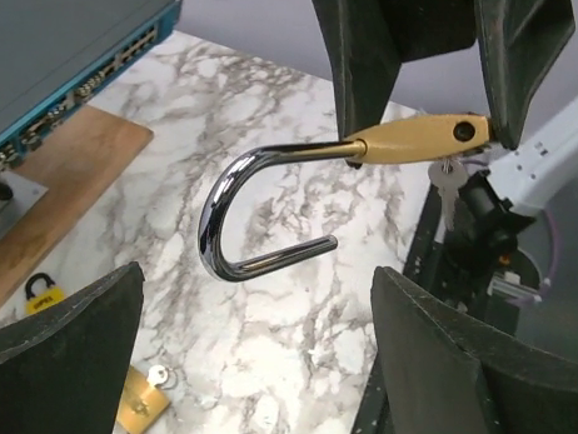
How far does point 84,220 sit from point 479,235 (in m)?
0.510

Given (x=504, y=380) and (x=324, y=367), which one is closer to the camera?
(x=504, y=380)

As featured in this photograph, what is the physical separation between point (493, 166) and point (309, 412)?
34.7cm

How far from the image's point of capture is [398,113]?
0.860 m

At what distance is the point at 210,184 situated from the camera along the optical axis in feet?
2.372

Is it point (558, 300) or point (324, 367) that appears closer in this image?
point (324, 367)

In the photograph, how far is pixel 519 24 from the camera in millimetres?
181

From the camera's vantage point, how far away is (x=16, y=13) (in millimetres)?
443

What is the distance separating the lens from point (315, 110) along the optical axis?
2.764 ft

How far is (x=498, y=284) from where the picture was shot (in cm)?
65.6

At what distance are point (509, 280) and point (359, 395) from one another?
267 millimetres

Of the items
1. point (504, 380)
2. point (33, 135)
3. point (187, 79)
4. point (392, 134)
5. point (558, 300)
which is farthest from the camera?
point (187, 79)

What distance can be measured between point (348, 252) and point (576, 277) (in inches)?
12.58

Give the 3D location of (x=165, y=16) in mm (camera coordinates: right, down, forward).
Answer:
(-131, -213, 515)

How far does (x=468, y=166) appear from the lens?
2.310 ft

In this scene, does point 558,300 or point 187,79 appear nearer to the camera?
point 558,300

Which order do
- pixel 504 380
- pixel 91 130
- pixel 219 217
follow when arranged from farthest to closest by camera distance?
pixel 91 130 > pixel 219 217 > pixel 504 380

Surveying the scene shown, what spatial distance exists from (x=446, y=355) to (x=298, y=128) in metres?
0.745

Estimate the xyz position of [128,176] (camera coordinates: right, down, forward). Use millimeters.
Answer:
(-237, -59, 715)

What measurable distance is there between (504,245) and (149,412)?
0.439 m

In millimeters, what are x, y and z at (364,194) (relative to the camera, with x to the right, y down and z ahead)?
(113, -34, 740)

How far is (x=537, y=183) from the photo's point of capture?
1.723 ft

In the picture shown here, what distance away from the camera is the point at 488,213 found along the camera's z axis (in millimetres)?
560
